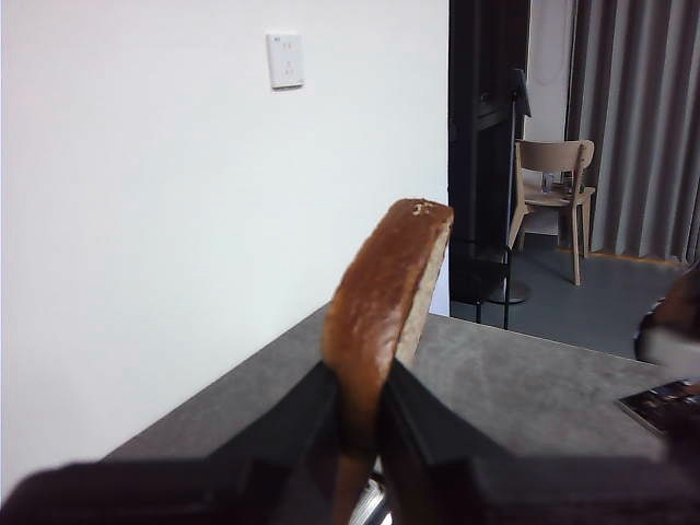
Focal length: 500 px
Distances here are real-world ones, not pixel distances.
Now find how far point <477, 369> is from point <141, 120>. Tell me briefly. They're about 650 mm apart.
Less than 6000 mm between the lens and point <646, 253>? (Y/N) Y
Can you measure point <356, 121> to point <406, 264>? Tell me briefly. Just about 1054 mm.
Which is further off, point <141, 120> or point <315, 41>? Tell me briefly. That's point <315, 41>.
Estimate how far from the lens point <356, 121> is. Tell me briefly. Depth: 1117 mm.
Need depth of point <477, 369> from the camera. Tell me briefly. Depth: 854 mm.
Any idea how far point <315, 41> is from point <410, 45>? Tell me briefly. I'd say 403 mm.
